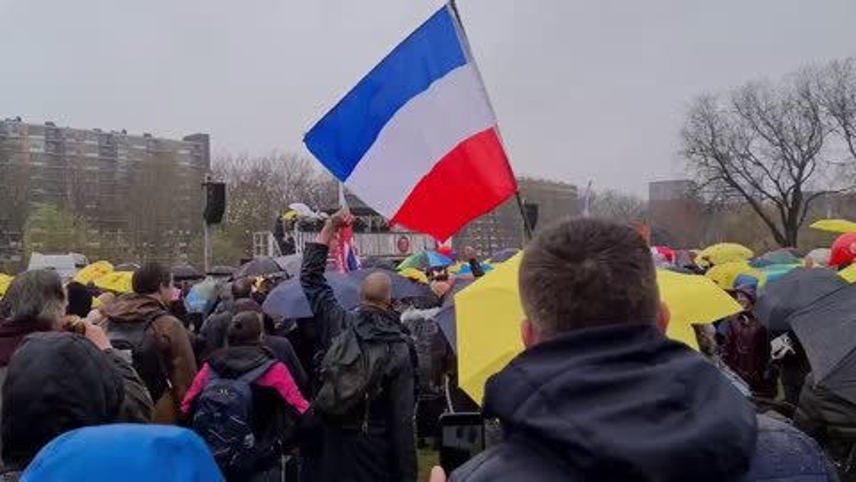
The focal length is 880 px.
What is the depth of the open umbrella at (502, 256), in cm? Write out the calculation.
Edge pixels: (488, 262), (520, 249)
Actual size ≈ 39.1 cm
Size in the image = sqrt((520 - 488)^2 + (262 - 249)^2) = 35 px
Depth = focal length * actual size / size in the image = 880 * 39.1 / 35 = 983.1 cm
